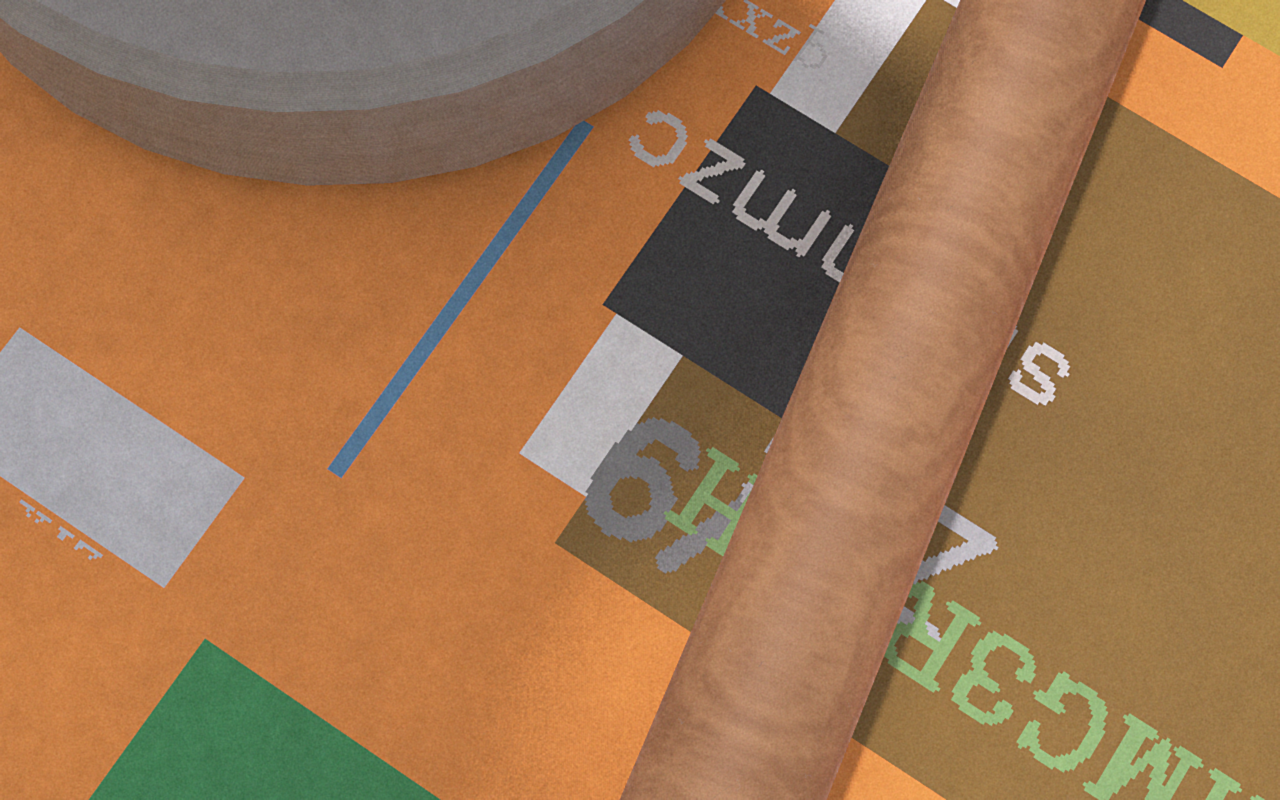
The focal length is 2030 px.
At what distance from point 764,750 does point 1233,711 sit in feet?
0.24

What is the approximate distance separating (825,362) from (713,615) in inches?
1.48

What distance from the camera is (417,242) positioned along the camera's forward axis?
0.30 meters

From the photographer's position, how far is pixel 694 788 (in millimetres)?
256

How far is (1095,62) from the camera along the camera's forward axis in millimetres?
285

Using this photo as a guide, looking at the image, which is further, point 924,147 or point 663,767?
point 924,147

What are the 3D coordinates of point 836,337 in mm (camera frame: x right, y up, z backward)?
(27, 8, -276)

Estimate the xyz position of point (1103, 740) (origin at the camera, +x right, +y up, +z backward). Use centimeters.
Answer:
(6.4, -4.7, -28.2)

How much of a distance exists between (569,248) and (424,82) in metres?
0.04

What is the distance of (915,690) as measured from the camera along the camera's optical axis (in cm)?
28.4

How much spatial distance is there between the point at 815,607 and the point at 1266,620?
0.07 metres

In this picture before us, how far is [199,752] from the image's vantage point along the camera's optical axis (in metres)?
0.28

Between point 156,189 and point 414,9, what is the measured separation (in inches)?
2.20

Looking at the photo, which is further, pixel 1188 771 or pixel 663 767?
pixel 1188 771

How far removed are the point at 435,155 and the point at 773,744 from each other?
3.87 inches

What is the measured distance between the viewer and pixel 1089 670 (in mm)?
285

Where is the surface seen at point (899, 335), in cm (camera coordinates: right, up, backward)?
(3.5, 0.9, -27.1)

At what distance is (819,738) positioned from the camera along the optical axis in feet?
0.85

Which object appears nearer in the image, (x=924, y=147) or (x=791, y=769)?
(x=791, y=769)

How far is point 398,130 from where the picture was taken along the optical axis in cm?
28.2

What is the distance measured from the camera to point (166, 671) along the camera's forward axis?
28.5 cm
